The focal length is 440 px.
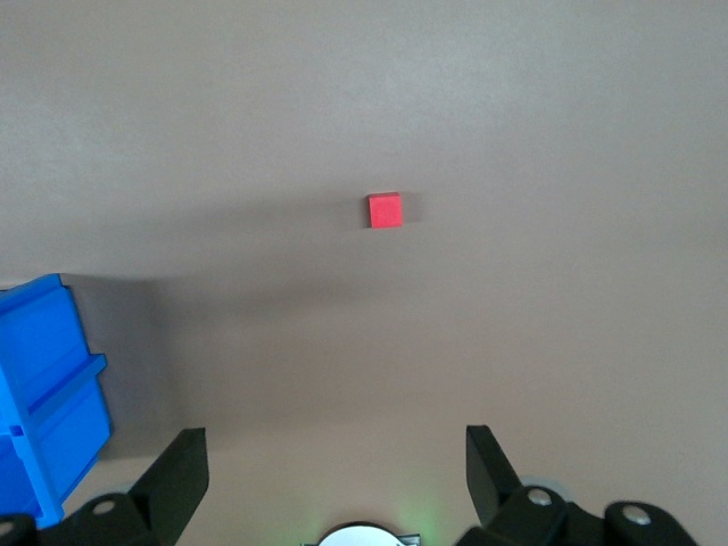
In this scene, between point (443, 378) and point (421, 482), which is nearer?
point (443, 378)

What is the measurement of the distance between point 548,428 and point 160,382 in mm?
547

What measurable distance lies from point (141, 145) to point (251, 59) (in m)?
0.16

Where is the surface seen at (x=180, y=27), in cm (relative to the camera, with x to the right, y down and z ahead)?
(-20.1, -26.6, 47.0)

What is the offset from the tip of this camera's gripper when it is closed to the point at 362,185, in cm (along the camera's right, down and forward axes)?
(0.6, -16.5, 35.8)

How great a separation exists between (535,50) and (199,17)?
14.37 inches

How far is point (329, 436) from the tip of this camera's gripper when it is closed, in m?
0.49

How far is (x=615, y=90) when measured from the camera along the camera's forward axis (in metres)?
0.49

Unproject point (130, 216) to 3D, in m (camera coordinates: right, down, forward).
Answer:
(-0.287, -0.070, 0.530)

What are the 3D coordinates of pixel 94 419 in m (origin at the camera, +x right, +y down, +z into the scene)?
(-0.359, 0.191, 0.576)

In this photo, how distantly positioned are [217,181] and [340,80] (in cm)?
18.4

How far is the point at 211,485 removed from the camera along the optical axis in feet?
2.13

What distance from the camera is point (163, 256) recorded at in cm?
54.6

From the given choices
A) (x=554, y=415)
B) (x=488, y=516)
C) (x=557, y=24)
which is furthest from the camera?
(x=554, y=415)

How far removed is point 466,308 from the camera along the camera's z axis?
22.42 inches

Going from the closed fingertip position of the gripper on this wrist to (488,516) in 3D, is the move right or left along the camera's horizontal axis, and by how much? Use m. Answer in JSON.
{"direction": "right", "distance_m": 0.045}

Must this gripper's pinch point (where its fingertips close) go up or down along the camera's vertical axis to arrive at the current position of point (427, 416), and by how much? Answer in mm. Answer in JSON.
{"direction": "down", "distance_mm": 140}

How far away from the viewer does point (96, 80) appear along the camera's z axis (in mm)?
485

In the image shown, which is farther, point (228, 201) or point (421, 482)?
point (421, 482)

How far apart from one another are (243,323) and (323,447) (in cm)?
21.8

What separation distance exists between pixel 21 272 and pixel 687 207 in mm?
832

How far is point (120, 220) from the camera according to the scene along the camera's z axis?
532 mm

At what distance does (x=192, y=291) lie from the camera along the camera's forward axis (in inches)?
22.02

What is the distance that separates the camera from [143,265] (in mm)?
549

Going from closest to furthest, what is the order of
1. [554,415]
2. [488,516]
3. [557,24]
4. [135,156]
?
1. [488,516]
2. [557,24]
3. [135,156]
4. [554,415]

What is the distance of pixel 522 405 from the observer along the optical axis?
614 millimetres

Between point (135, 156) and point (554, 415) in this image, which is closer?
point (135, 156)
